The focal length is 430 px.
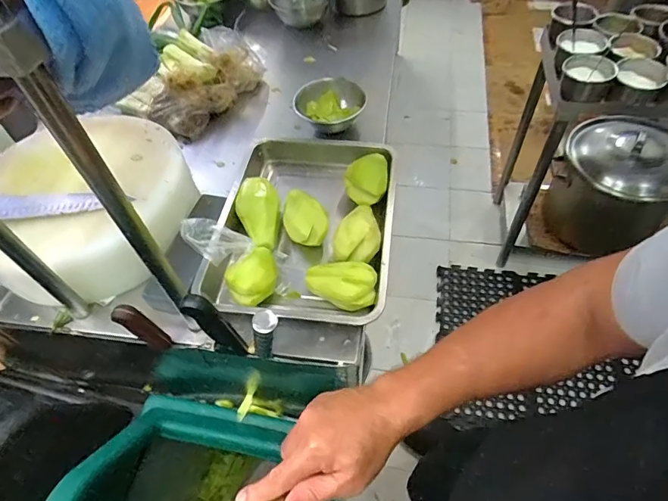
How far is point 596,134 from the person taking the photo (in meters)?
1.451

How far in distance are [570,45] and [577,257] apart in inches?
31.17

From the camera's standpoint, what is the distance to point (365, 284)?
24.52 inches

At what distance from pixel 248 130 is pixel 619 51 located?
987 mm

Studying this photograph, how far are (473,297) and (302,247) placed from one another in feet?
3.489

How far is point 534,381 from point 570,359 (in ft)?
0.124

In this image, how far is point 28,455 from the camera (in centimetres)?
58.9

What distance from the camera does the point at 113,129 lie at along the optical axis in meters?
0.798

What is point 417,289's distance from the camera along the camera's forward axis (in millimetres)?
1625

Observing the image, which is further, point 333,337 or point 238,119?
point 238,119

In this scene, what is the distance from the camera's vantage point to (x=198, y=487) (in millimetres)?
997

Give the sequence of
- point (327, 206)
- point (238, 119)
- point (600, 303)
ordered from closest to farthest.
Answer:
point (600, 303) → point (327, 206) → point (238, 119)

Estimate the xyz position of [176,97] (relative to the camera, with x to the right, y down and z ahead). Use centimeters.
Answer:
(-35.3, -34.3, 96.2)

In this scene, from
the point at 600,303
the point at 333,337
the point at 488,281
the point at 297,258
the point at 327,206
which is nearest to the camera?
the point at 600,303

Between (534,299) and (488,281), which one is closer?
(534,299)

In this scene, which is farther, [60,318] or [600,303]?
[60,318]

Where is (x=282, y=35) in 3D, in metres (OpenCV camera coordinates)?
(-0.153, -0.633, 1.271)

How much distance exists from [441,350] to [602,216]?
1319 mm

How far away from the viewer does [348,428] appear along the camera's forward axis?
396 millimetres

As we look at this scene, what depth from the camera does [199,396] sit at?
822mm

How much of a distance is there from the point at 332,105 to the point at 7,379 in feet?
2.745

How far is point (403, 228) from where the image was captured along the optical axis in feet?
5.723

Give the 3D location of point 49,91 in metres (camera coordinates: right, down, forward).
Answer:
(-0.228, -0.128, 0.345)
